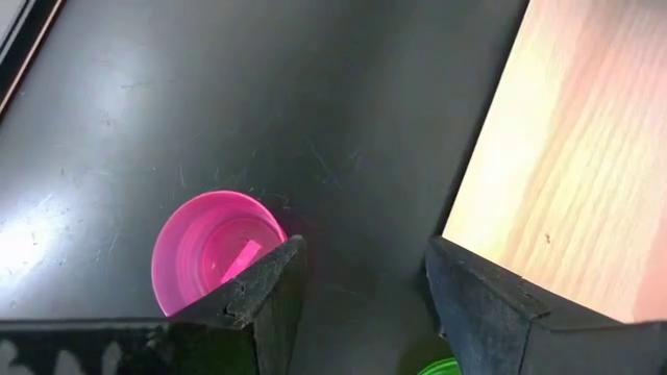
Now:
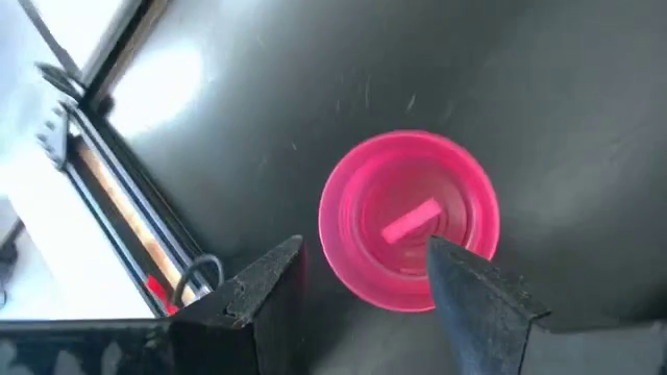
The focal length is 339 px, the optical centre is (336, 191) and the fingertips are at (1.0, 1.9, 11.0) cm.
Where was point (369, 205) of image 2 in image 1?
[207, 257]
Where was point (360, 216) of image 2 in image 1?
[199, 265]
